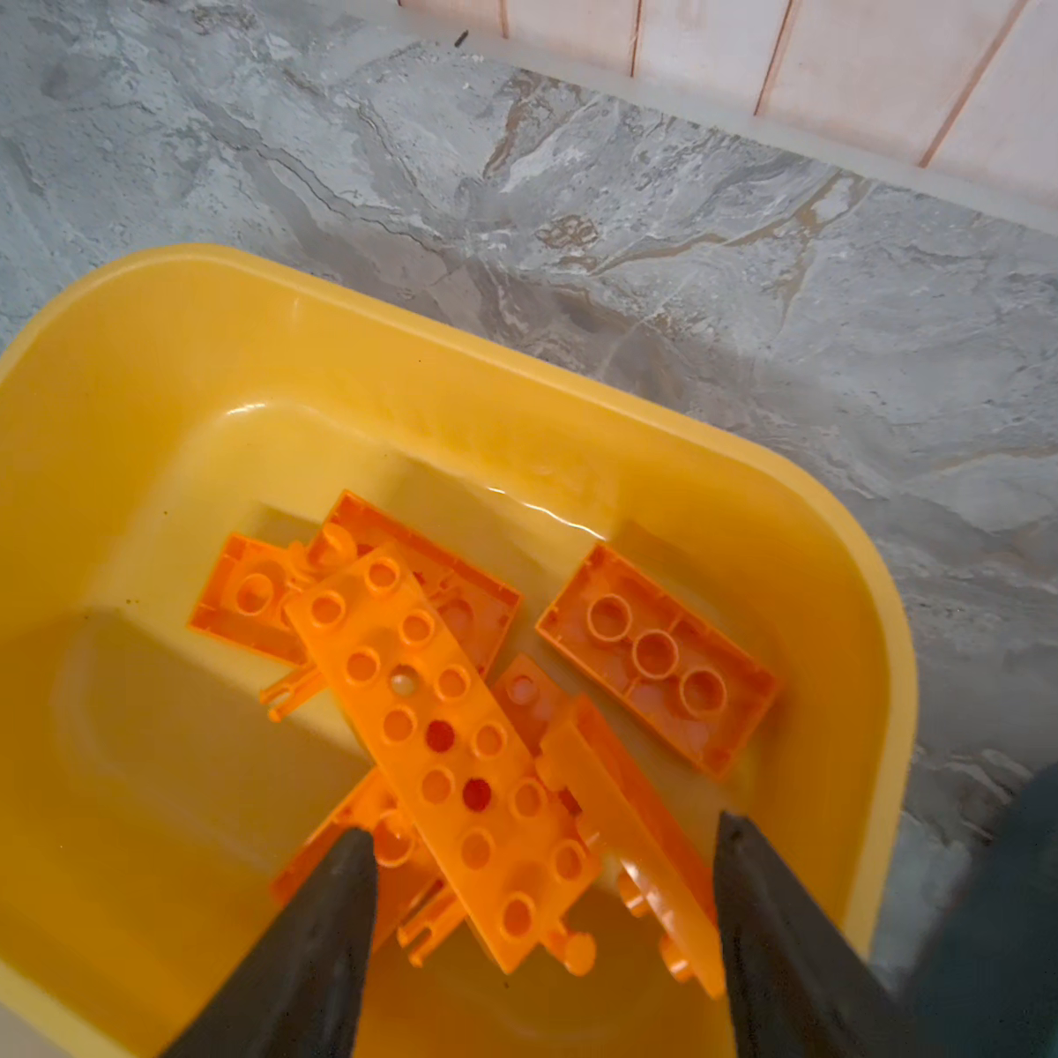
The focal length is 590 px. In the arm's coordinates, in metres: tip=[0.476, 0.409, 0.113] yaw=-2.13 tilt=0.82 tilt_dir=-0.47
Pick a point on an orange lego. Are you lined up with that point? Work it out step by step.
Orange lego: at (615, 622)
Where the gripper would land if lowered straight down: (551, 820)
Offset right in the image ≈ 0.018 m
Offset up in the image ≈ 0.048 m
Image right, in the arm's axes = (cos(yaw), sin(yaw)) = (cos(-2.13), sin(-2.13)) = (-0.531, -0.848)
Image up, in the arm's axes = (-sin(yaw), cos(yaw)) = (0.848, -0.531)
Move = offset right × image right + offset up × image up = 0.018 × (-0.531, -0.848) + 0.048 × (0.848, -0.531) = (0.031, -0.041) m
Target = tip + move = (0.476, 0.409) + (0.031, -0.041) = (0.507, 0.368) m
Distance to move = √(0.031² + (-0.041)²) = 0.051 m
Lined up (within 0.02 m)? 0.051 ≥ 0.02, so no
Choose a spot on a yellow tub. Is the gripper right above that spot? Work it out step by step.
Yellow tub: at (57, 791)
Where the gripper would land if lowered straight down: (551, 820)
Offset right in the image ≈ -0.149 m
Offset up in the image ≈ 0.006 m
Image right, in the arm's axes = (cos(yaw), sin(yaw)) = (cos(-2.13), sin(-2.13)) = (-0.531, -0.848)
Image up, in the arm's axes = (-sin(yaw), cos(yaw)) = (0.848, -0.531)
Move = offset right × image right + offset up × image up = -0.149 × (-0.531, -0.848) + 0.006 × (0.848, -0.531) = (0.084, 0.123) m
Target = tip + move = (0.476, 0.409) + (0.084, 0.123) = (0.560, 0.532) m
Distance to move = √(0.084² + 0.123²) = 0.149 m
Lined up (within 0.02 m)? 0.149 ≥ 0.02, so no
